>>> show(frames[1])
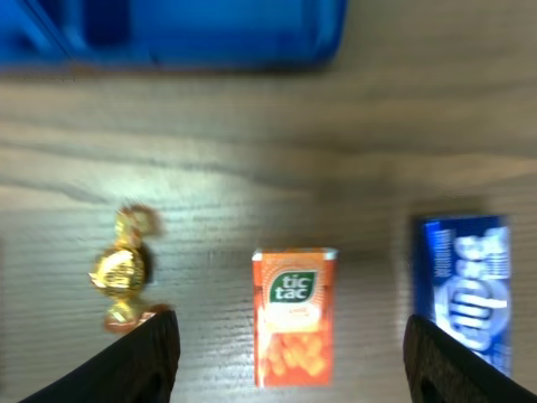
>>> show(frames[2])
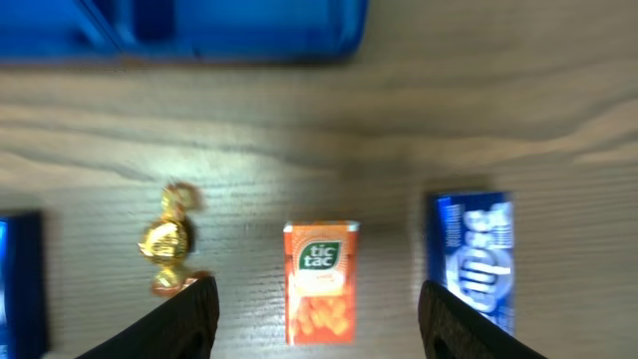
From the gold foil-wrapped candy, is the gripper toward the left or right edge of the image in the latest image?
right

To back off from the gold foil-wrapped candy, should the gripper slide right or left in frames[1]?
right

